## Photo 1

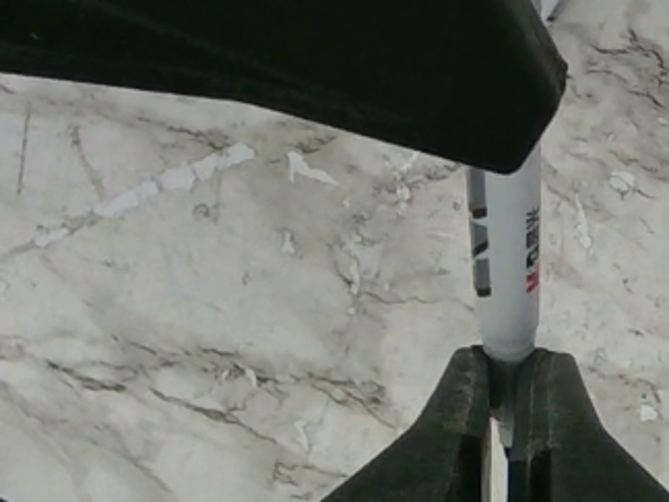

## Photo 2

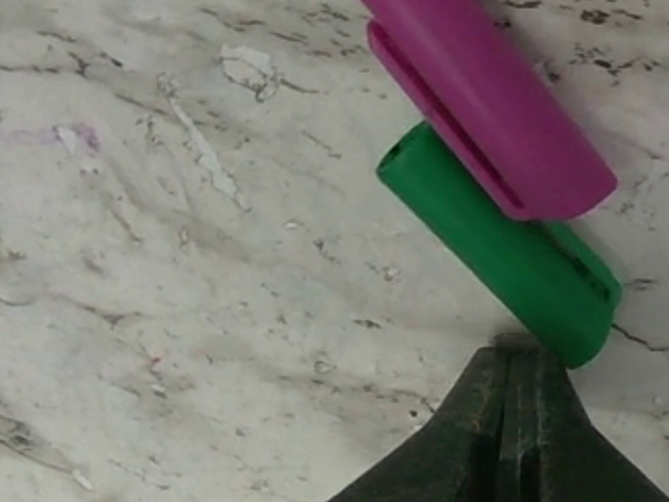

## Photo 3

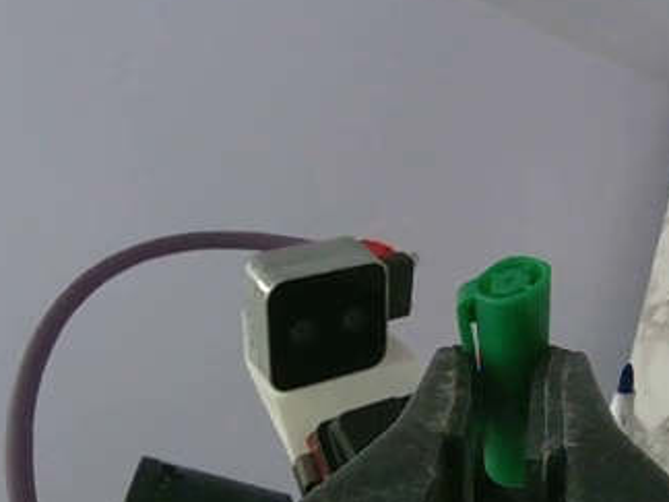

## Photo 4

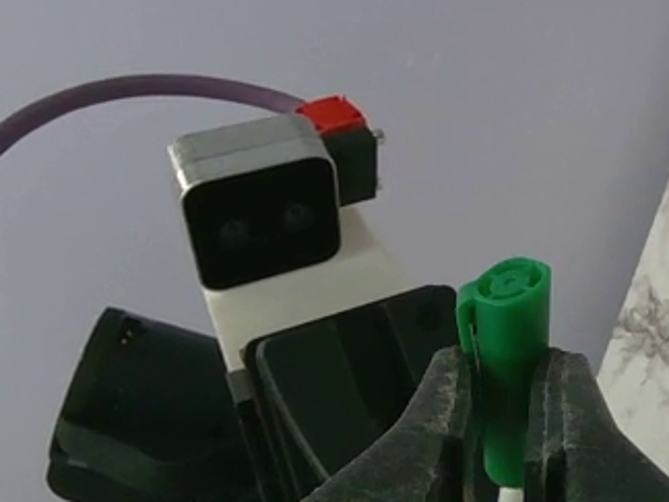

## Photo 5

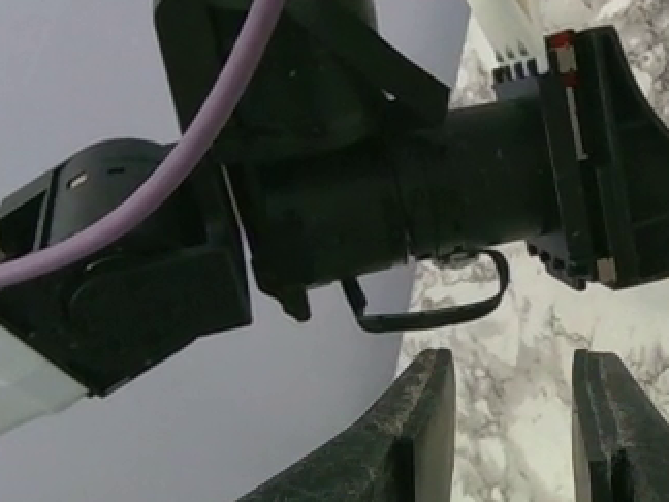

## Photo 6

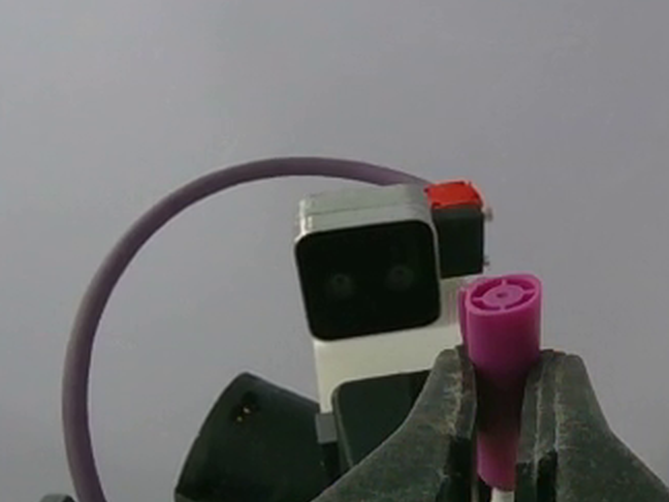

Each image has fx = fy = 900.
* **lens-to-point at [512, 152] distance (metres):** 0.752
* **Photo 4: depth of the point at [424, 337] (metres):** 0.251
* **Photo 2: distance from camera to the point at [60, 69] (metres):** 0.144
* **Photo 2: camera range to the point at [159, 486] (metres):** 0.201
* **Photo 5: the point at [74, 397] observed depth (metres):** 0.351
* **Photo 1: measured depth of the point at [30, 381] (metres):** 0.356
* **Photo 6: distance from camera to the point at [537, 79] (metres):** 0.739
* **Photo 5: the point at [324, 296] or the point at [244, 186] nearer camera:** point at [244, 186]
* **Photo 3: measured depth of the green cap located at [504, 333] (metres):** 0.133
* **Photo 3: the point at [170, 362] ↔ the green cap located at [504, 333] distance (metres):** 0.676
